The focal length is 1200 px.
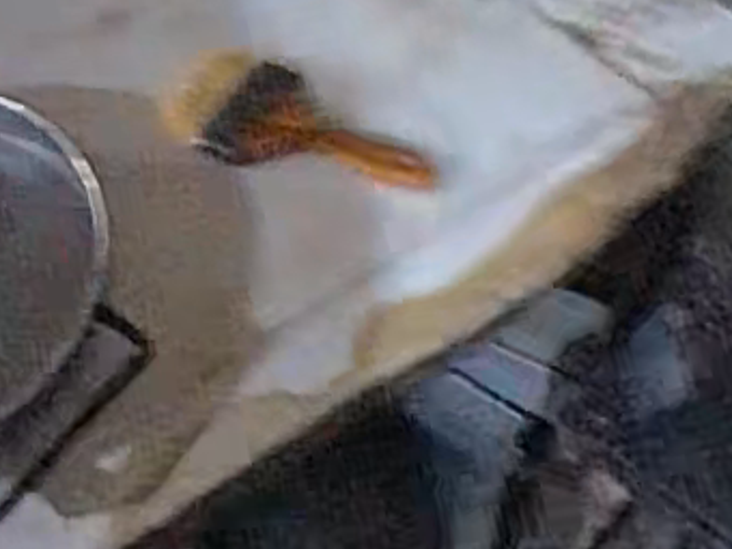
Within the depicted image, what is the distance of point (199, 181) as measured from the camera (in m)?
0.878

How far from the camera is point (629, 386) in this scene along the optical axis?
105.4 cm

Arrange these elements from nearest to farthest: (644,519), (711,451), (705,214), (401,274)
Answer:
1. (401,274)
2. (705,214)
3. (711,451)
4. (644,519)

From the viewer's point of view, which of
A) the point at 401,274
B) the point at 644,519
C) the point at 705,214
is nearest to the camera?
the point at 401,274

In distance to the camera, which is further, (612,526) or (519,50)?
(612,526)

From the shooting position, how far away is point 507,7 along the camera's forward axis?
96.3cm

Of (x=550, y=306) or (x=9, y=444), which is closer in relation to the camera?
(x=9, y=444)

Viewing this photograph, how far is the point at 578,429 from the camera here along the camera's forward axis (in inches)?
43.10

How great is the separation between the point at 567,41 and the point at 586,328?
0.277 metres

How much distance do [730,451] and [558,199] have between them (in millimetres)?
318

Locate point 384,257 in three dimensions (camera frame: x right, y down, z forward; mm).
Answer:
(13, -12, 850)

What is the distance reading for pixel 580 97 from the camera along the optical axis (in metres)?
0.932

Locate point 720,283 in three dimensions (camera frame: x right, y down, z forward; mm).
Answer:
(275, 6, 970)

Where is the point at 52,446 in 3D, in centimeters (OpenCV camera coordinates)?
(-19.7, 10.9, 74.8)

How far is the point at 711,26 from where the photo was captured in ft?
3.116

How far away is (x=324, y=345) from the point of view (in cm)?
81.6

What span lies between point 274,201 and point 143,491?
0.248m

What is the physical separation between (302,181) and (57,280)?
0.629 ft

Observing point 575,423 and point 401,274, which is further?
point 575,423

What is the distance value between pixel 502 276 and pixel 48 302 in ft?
1.013

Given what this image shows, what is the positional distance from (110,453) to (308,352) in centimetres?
15.2

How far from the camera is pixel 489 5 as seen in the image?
0.982 m

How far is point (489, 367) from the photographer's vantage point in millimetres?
1184
